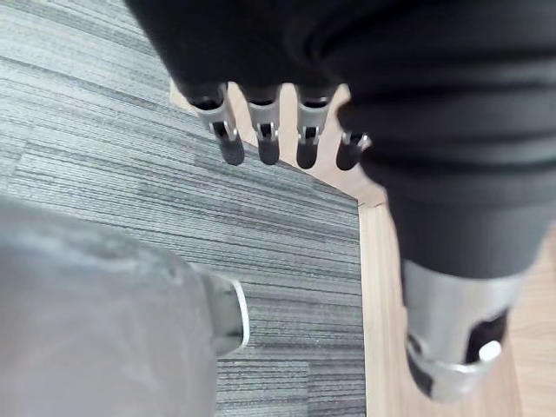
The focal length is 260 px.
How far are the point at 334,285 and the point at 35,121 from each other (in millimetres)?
553

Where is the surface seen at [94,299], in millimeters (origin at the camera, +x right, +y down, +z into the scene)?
(-67, 29, 93)

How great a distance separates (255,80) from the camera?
0.070m

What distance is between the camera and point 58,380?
74 millimetres

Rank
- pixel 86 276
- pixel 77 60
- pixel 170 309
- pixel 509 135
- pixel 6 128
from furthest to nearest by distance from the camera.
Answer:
pixel 77 60 > pixel 6 128 > pixel 170 309 > pixel 86 276 > pixel 509 135

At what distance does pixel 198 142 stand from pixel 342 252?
0.352 metres

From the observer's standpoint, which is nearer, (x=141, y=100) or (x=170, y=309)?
(x=170, y=309)

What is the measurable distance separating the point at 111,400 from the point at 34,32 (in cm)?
60.6

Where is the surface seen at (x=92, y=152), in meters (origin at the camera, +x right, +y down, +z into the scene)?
(-0.294, -0.097, 0.401)

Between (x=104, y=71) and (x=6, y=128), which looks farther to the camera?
(x=104, y=71)

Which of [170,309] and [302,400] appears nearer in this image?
[170,309]

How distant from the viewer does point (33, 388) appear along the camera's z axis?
7.0 cm

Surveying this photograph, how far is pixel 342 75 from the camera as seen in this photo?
0.050 meters

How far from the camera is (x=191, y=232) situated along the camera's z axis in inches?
16.73

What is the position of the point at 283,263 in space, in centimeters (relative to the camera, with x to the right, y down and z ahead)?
(-0.2, 8.6, 47.6)

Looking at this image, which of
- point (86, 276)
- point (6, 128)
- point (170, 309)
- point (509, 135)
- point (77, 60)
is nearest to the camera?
point (509, 135)

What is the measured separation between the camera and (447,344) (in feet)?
0.183

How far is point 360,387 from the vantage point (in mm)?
471

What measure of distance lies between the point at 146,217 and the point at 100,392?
14.32 inches

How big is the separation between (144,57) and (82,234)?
50.6 cm

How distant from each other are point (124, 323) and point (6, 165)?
42.5 centimetres

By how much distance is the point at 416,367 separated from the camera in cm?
6.5

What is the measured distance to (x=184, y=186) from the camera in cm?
44.3
